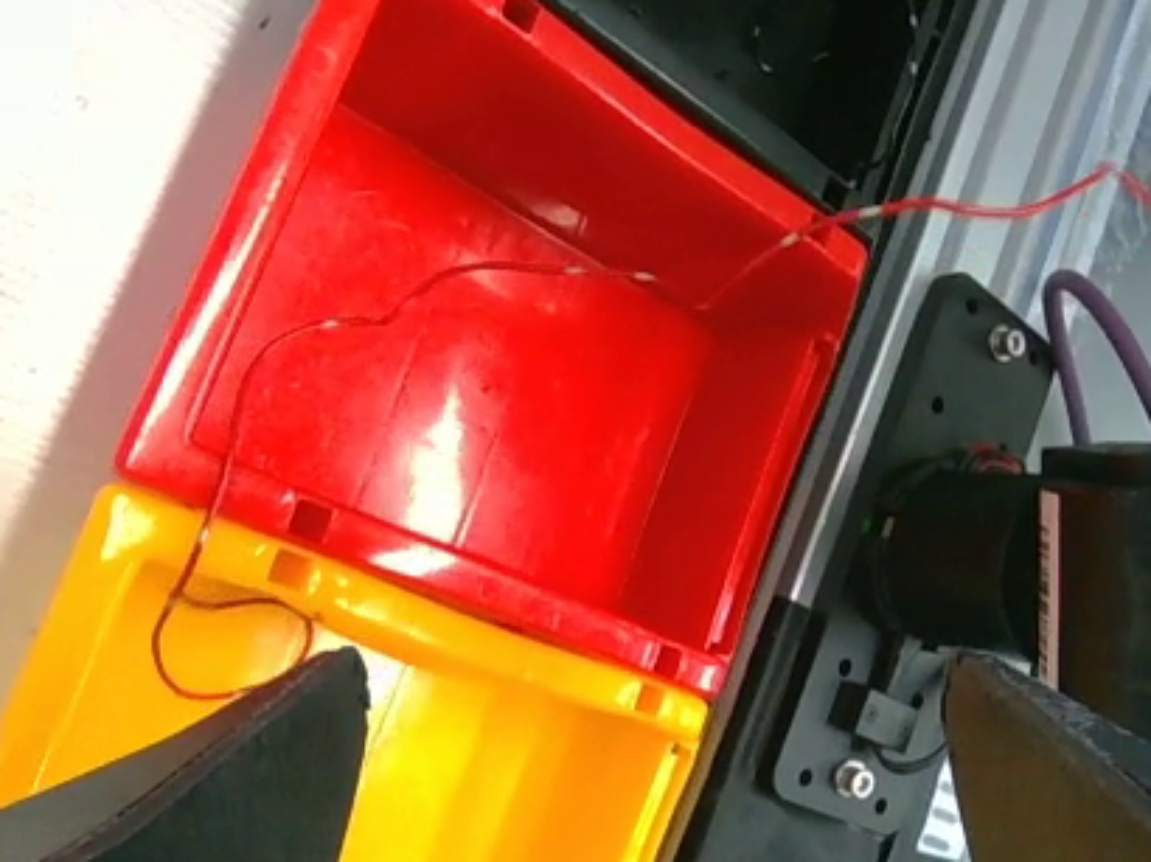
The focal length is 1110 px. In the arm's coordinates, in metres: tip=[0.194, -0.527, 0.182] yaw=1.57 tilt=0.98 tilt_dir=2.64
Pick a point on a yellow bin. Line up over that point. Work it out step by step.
Yellow bin: pixel (523, 767)
Where the gripper would land: (408, 611)
Offset right in the picture ≈ 0.064 m
Offset up in the picture ≈ -0.058 m
Picture right, in the arm's axes = (cos(yaw), sin(yaw)) = (cos(1.57), sin(1.57)) = (0.001, 1.000)
Picture up, in the arm's axes = (-sin(yaw), cos(yaw)) = (-1.000, 0.001)
Move = offset right * picture right + offset up * picture up = 0.064 * (0.001, 1.000) + (-0.058) * (-1.000, 0.001) = (0.058, 0.064) m
Target = tip + move = (0.194, -0.527) + (0.058, 0.064) = (0.252, -0.463) m
Distance to move = sqrt(0.058^2 + 0.064^2) = 0.086 m
Lined up before moving (within 0.02 m)? 0.086 >= 0.02, so no
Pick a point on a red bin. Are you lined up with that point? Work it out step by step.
Red bin: pixel (560, 453)
Where the gripper would land: (408, 611)
Offset right in the picture ≈ 0.077 m
Offset up in the picture ≈ 0.033 m
Picture right, in the arm's axes = (cos(yaw), sin(yaw)) = (cos(1.57), sin(1.57)) = (0.001, 1.000)
Picture up, in the arm's axes = (-sin(yaw), cos(yaw)) = (-1.000, 0.001)
Move = offset right * picture right + offset up * picture up = 0.077 * (0.001, 1.000) + 0.033 * (-1.000, 0.001) = (-0.033, 0.077) m
Target = tip + move = (0.194, -0.527) + (-0.033, 0.077) = (0.161, -0.450) m
Distance to move = sqrt((-0.033)^2 + 0.077^2) = 0.084 m
Lined up (within 0.02 m)? 0.084 >= 0.02, so no
